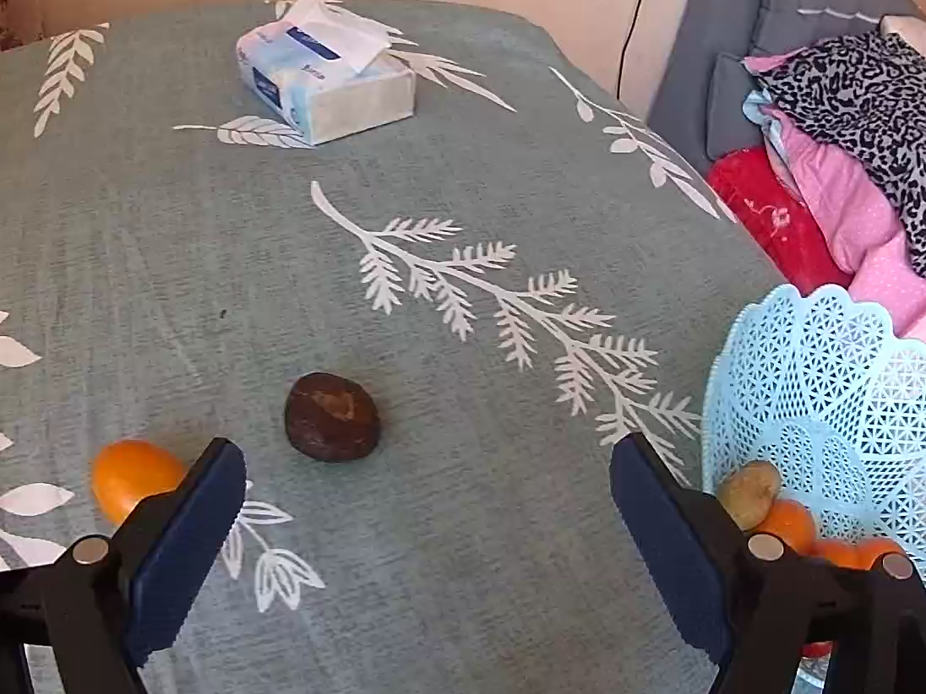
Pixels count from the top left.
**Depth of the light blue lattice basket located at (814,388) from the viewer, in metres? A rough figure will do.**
0.25 m from the camera.

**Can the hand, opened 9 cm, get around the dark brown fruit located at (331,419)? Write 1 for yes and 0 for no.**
1

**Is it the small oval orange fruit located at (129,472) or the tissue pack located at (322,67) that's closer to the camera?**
The small oval orange fruit is closer to the camera.

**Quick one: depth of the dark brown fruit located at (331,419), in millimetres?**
The depth is 202 mm.

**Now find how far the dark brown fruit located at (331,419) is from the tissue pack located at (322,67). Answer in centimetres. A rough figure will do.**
Estimated: 25 cm.

